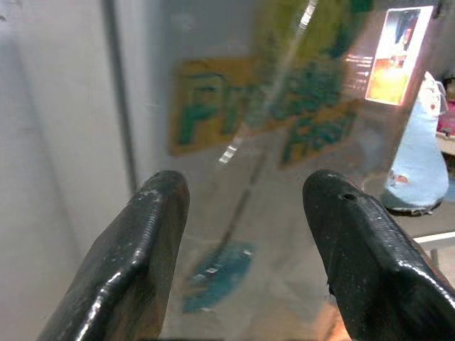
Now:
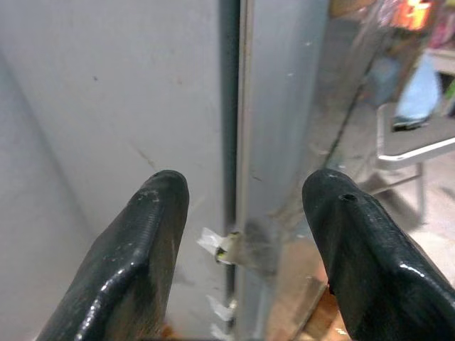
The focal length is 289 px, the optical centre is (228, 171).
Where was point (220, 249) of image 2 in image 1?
hidden
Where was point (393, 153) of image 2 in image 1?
hidden
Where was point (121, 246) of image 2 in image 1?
on the gripper
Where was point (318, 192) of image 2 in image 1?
on the gripper
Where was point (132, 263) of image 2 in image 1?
on the gripper
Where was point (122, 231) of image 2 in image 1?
on the gripper
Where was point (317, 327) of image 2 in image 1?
out of view
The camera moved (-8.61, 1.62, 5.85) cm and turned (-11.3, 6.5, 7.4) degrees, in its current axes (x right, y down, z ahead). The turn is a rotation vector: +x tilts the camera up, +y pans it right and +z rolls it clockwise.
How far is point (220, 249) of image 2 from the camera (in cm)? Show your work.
In image 1: hidden, so can't triangulate
Estimated depth ≈ 23.4 cm
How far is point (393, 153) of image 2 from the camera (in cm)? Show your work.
In image 1: hidden, so can't triangulate
Estimated depth ≈ 77.2 cm
